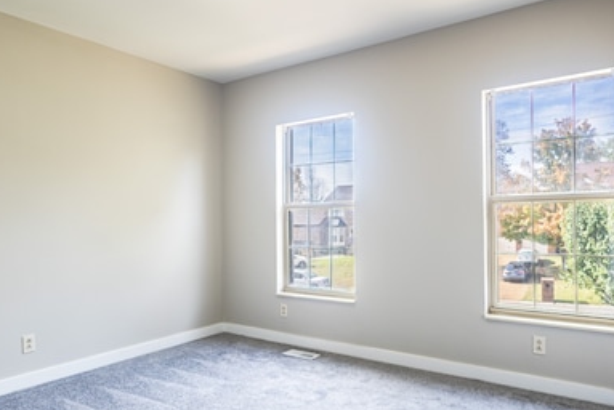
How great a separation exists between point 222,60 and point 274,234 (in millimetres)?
1657

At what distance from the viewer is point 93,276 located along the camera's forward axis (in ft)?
12.7

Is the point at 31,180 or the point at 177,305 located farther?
the point at 177,305

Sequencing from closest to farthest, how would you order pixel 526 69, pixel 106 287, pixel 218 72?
1. pixel 526 69
2. pixel 106 287
3. pixel 218 72

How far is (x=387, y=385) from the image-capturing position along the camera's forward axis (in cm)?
335

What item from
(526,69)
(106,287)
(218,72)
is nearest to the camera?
(526,69)

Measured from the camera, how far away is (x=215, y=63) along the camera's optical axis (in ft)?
14.7

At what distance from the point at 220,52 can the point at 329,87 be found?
0.98 m

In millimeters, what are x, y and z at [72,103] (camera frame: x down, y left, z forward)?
(-772, 1796, 3807)

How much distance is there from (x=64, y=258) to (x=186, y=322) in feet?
4.44

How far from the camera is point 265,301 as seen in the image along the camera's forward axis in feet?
15.5

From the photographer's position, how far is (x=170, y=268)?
449 centimetres

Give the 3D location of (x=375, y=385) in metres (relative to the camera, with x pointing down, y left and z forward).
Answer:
(1.28, -0.49, 3.35)

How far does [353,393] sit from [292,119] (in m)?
2.52

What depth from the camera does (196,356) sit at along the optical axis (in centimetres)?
409

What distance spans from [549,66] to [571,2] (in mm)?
405

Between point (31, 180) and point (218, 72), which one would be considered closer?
point (31, 180)

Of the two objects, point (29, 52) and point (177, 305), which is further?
point (177, 305)

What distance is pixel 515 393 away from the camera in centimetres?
314

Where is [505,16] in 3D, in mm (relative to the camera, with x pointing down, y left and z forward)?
(-1290, -1374, 3420)

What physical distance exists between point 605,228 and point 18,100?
4.05 m

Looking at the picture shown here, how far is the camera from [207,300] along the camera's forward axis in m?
4.85

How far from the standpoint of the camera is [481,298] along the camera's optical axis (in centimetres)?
343
